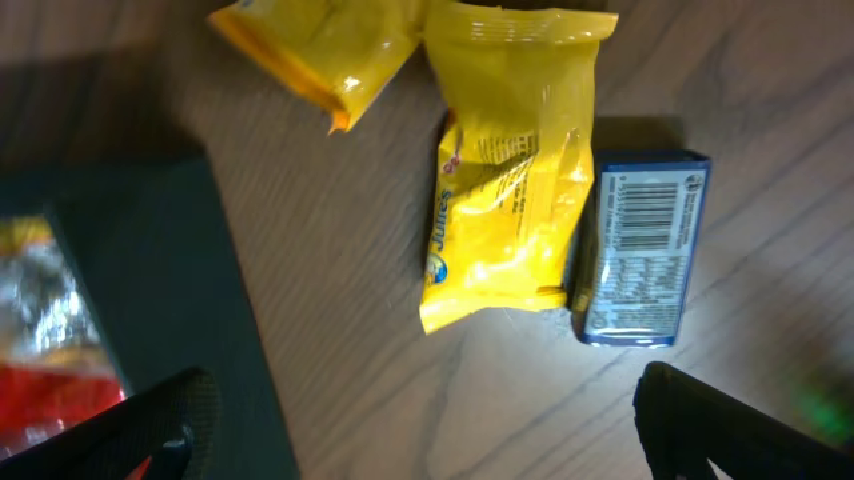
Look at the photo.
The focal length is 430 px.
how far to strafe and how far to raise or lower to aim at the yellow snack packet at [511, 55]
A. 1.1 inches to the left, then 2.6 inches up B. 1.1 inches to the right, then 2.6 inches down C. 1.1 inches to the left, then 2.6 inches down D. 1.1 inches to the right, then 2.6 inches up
D. 1.1 inches to the right, then 2.6 inches up

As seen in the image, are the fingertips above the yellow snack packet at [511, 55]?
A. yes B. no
B. no

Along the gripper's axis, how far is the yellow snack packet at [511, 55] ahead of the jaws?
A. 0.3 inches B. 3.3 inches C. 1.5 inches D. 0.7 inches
B. 3.3 inches

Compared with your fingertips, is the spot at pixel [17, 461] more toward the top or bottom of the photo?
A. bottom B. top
A. bottom

